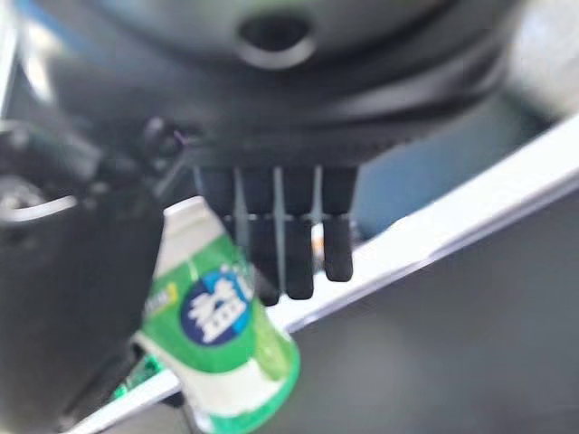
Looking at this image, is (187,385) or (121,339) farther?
(187,385)

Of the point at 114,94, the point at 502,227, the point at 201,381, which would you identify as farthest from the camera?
the point at 502,227

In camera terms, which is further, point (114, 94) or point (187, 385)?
point (187, 385)

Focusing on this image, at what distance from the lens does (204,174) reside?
0.119 metres

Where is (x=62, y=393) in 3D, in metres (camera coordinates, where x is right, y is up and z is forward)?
(-0.046, -0.034, 0.056)

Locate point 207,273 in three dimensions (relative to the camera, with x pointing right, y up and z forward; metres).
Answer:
(-0.026, -0.015, 0.087)

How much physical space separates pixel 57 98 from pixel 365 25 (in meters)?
0.057

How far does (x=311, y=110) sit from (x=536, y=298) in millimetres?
243

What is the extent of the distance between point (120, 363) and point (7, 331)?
28 mm

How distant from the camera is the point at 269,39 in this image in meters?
0.045

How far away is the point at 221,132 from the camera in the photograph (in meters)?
0.061

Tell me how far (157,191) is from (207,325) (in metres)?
0.047

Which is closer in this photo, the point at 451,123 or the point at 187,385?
the point at 451,123

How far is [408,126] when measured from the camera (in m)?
0.061

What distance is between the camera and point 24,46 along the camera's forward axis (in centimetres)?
4.6

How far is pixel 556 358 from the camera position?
210 millimetres

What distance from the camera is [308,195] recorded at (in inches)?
4.86

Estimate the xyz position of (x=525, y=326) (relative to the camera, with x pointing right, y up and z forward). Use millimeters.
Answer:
(182, -77, 209)

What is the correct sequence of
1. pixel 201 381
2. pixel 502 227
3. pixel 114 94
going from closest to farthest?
1. pixel 114 94
2. pixel 201 381
3. pixel 502 227

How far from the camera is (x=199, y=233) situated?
8.9 centimetres

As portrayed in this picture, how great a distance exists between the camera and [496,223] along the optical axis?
164 mm
